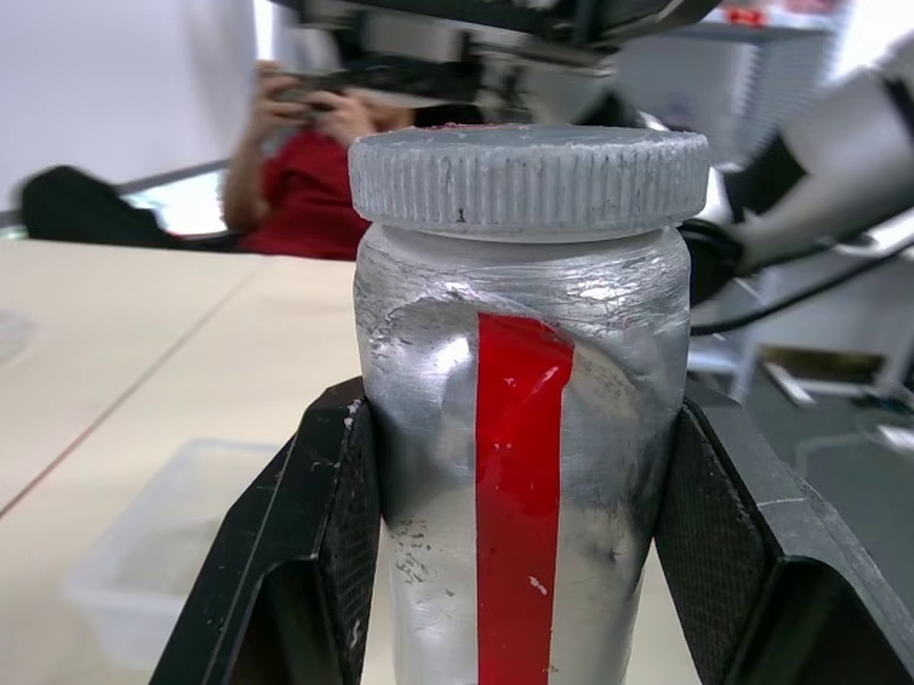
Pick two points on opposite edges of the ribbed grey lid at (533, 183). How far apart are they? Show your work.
Physical size ≈ 4.5 cm
Edges: (350, 183), (706, 183)
Size in pixels = 706 - 350 = 356 px
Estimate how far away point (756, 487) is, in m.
0.064
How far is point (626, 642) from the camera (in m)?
0.093
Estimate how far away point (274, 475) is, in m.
0.070
